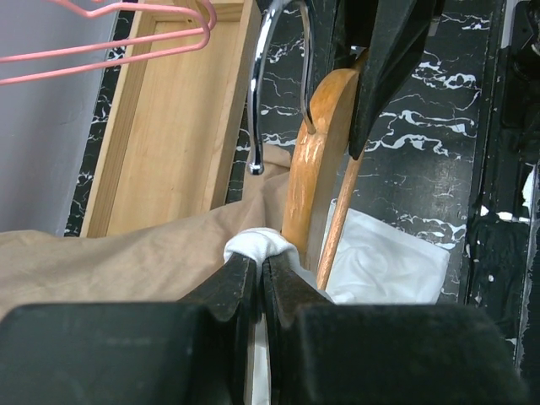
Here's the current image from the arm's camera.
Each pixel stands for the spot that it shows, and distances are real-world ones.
- spatial distance the point at [232, 240] to the point at [80, 247]: 37 centimetres
- the point at [234, 72] → the point at [53, 220] length: 46 centimetres
- the point at [526, 245] ↔ the point at [337, 83] distance: 47 centimetres
- the point at [53, 220] camera range: 65 centimetres
- farther from viewpoint the point at [526, 245] vs the point at [234, 72]: the point at [234, 72]
- camera depth of the point at [232, 240]: 13 centimetres
- depth reading for the point at [80, 247]: 42 centimetres
- far object the point at [337, 83] vs the point at [58, 226]: the point at [58, 226]
